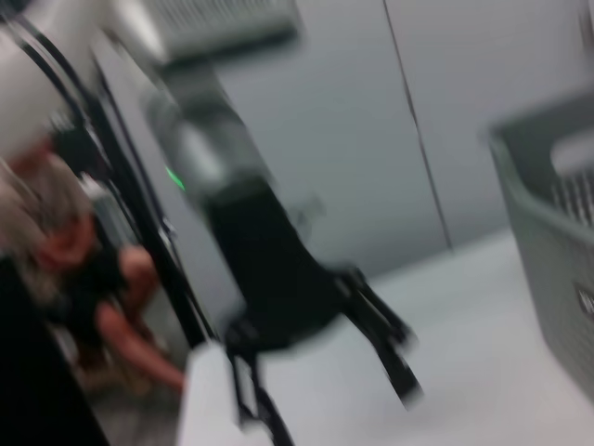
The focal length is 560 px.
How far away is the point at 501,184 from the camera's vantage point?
454 millimetres

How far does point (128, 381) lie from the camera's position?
229.2 cm

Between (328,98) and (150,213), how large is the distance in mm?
483

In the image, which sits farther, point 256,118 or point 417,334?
point 256,118

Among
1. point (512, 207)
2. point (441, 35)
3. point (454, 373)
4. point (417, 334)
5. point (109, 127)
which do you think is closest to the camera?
point (512, 207)

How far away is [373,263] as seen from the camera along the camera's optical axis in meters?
0.856

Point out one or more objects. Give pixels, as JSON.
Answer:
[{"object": "bin", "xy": [557, 205]}]

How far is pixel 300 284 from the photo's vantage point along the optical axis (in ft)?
1.205

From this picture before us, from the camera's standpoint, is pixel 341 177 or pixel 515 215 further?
pixel 341 177

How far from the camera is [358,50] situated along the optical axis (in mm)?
766

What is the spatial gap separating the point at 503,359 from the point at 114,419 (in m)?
2.079

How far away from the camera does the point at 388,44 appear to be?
0.762 m

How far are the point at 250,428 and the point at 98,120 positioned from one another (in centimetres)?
71.3

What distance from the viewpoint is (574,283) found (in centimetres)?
38.1

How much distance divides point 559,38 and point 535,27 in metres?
0.035

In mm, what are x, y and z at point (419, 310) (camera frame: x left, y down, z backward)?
(-137, 98, -658)

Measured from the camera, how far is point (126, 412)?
2.286 m

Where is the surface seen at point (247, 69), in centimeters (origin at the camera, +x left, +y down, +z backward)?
(7.6, -21.7, -77.6)
